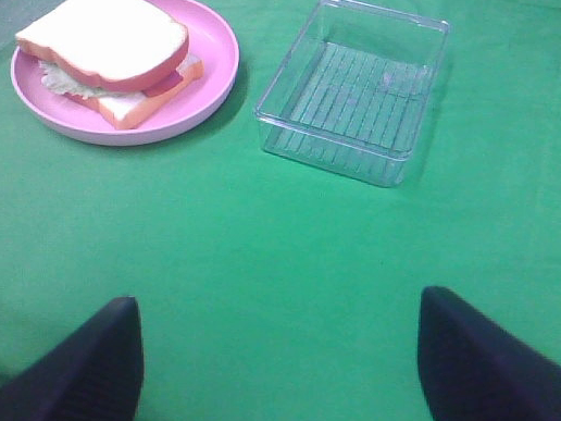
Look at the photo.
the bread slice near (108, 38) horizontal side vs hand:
left
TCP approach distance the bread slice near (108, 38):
40 cm
